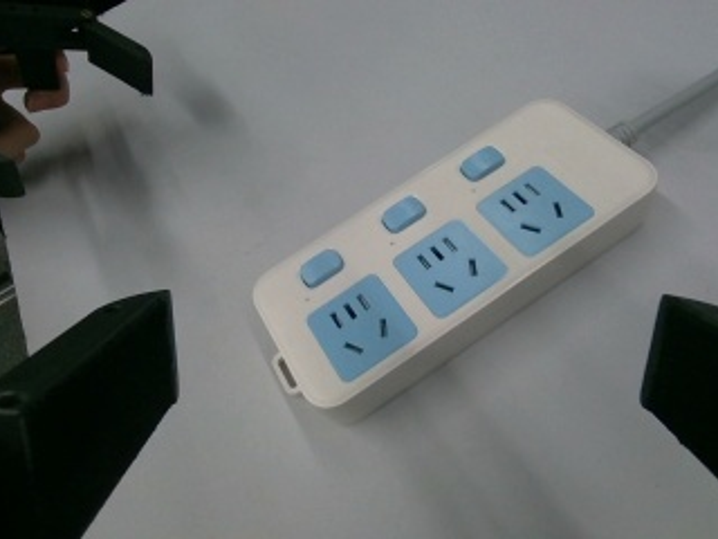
Tell me: point (241,72) or point (355,434), which is nearer the camera? Answer in JSON. -> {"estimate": "point (355,434)"}
How far off is point (384,57) from whoever took this picture, in cm? Answer in JSON. -> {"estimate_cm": 31.5}
Give me the range from the camera to point (683,138). In cm, please. Answer in JSON. -> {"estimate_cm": 23.1}
How far apart, point to point, are point (539,129) and point (633,79), in cm? Answer in JSON. -> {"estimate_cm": 8.3}
Which is nearer to the camera, would you say: point (633,79) or point (606,306)? Answer in JSON. -> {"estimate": "point (606,306)"}
Give me the depth of point (539,129). In cm, please. Answer in JSON. -> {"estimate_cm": 21.7}
How far apart, point to point, are point (606,306) and point (683,138), in cm? Answer in JSON. -> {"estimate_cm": 9.9}
Judging from the image, how far is point (241,72) from point (384,57), in cm? Answer in JSON. -> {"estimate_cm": 10.5}
